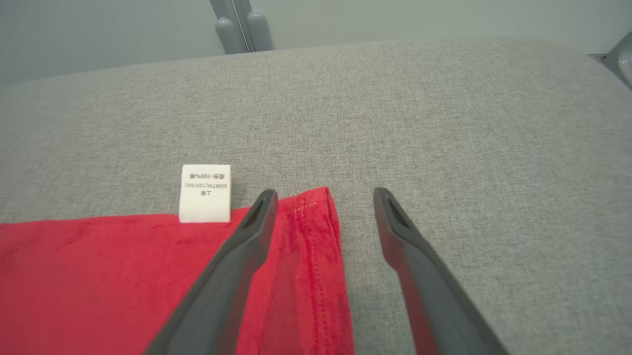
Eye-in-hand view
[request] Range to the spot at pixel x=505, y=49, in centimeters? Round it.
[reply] 21 centimeters
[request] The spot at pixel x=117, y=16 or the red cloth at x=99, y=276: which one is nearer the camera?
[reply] the red cloth at x=99, y=276
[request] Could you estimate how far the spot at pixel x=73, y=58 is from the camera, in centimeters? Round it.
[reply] 47 centimeters
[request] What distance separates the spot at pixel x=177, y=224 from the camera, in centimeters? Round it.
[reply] 14 centimeters
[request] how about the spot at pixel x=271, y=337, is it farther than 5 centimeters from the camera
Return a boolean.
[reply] true
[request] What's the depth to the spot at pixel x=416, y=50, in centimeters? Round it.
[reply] 21 centimeters
